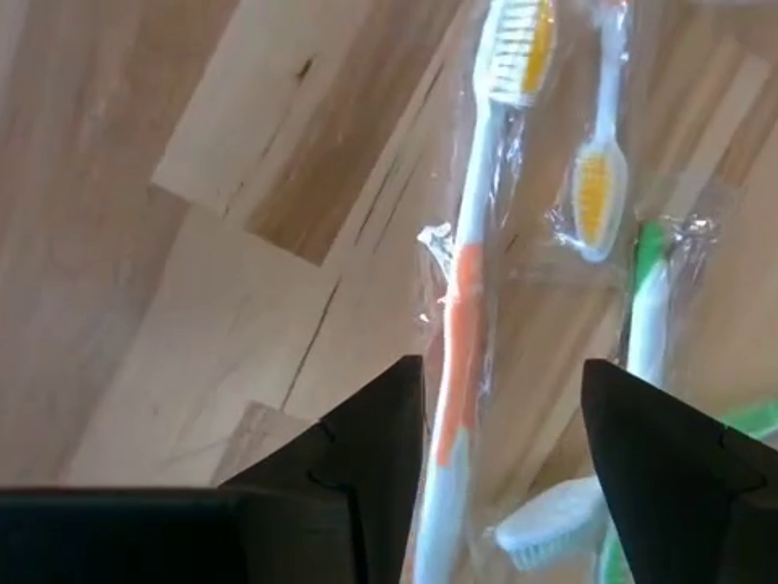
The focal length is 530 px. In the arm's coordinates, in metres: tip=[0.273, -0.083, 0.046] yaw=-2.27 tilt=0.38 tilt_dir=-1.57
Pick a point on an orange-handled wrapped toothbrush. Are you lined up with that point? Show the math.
Orange-handled wrapped toothbrush: pixel (459, 326)
Where the gripper would land: (455, 353)
Error right in the picture ≈ 0.001 m
Error up in the picture ≈ 0.007 m
Picture right, in the arm's axes = (cos(yaw), sin(yaw)) = (cos(-2.27), sin(-2.27)) = (-0.644, -0.765)
Picture up, in the arm's axes = (-sin(yaw), cos(yaw)) = (0.765, -0.644)
Move = error right × picture right + error up × picture up = 0.001 × (-0.644, -0.765) + 0.007 × (0.765, -0.644) = (0.005, -0.005) m
New position = tip + move = (0.273, -0.083) + (0.005, -0.005) = (0.278, -0.088) m
Distance to move = √(0.005² + (-0.005)²) = 0.007 m
Lined up (within 0.02 m)? 0.007 < 0.02, so yes
